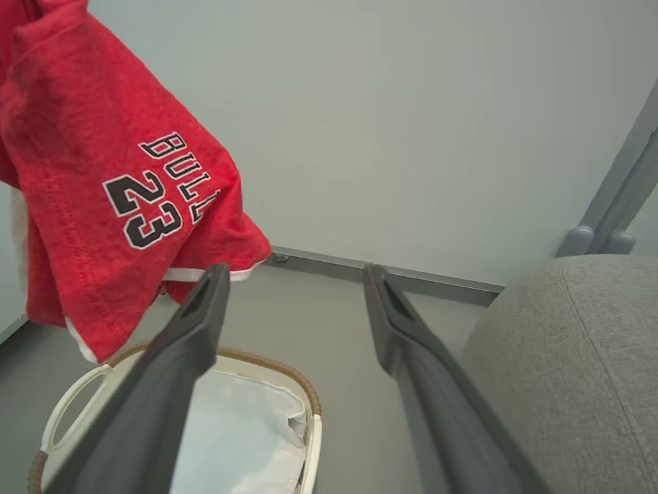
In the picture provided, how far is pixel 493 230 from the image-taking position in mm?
643

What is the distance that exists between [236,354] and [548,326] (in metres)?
0.35

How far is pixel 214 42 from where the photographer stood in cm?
52.7

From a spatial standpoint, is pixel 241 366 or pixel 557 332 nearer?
pixel 557 332

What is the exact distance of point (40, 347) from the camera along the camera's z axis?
575mm

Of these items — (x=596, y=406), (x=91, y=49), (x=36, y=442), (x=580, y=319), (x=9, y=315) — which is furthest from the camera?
(x=9, y=315)

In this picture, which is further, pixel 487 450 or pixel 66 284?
pixel 66 284

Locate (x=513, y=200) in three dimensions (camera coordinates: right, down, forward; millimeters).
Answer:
(308, -78, 606)

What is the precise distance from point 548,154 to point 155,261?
59.7 centimetres

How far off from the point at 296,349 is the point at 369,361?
134 millimetres

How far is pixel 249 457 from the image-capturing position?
426 millimetres

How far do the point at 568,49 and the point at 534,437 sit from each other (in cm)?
48.3

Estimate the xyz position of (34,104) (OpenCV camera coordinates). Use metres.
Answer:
(-0.123, -0.060, 0.123)

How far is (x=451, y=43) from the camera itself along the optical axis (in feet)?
1.60

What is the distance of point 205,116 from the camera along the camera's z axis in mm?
603

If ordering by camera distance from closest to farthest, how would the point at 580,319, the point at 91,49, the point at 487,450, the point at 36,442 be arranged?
the point at 487,450, the point at 91,49, the point at 580,319, the point at 36,442

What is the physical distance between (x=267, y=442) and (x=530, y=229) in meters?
0.55

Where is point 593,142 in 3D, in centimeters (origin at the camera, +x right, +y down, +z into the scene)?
(38.9, -15.4, 53.5)

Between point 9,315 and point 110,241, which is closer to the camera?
point 110,241

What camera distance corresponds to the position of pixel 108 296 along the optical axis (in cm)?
15.5

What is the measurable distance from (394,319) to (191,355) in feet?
0.17

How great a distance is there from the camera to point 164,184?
16.4 cm

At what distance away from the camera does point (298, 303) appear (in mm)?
724
